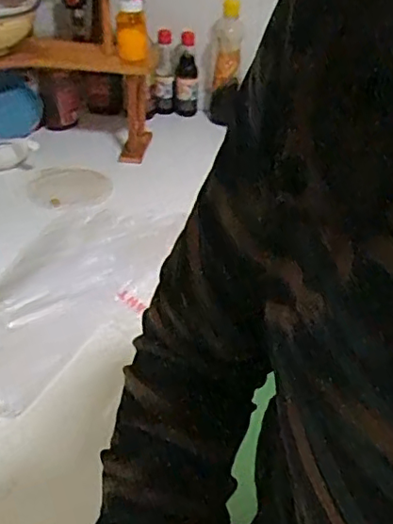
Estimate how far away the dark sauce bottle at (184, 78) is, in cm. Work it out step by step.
Opposite edges: (186, 29), (186, 116)
Physical size: about 19.3 cm
Apparent size = 116 - 29 = 87 px
Focal length: about 580 px
Depth = focal length * physical size / apparent size = 580 * 19.3 / 87 = 128.7 cm
